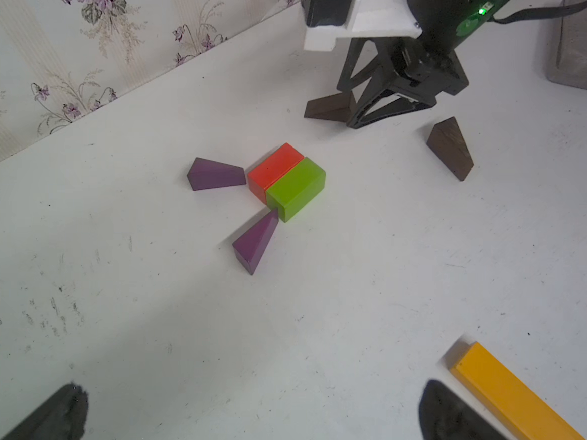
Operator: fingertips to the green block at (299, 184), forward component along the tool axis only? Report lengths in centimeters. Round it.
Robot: 26
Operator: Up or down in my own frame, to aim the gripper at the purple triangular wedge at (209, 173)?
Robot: down
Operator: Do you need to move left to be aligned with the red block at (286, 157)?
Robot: no
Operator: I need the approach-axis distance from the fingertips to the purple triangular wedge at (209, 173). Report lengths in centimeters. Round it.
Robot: 28
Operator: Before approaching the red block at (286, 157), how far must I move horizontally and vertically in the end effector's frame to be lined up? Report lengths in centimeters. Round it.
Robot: 4 right and 3 down
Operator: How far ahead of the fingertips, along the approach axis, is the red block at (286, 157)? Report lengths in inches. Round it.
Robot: 11
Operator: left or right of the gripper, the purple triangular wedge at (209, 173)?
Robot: left
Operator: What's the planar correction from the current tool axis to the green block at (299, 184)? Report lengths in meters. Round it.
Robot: 0.05 right and 0.05 down
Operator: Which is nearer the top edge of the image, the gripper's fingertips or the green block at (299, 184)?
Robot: the green block at (299, 184)
